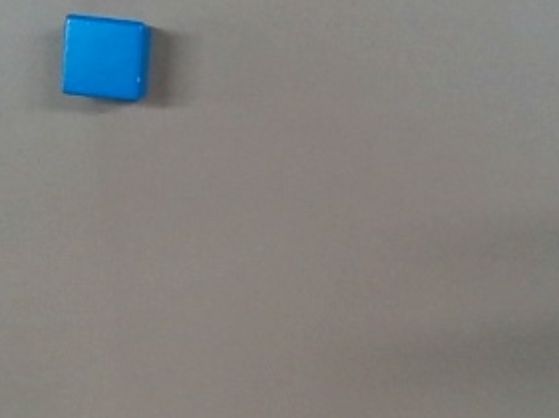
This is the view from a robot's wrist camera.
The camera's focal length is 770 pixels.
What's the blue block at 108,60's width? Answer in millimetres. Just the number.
56
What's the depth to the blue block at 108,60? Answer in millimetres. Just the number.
488
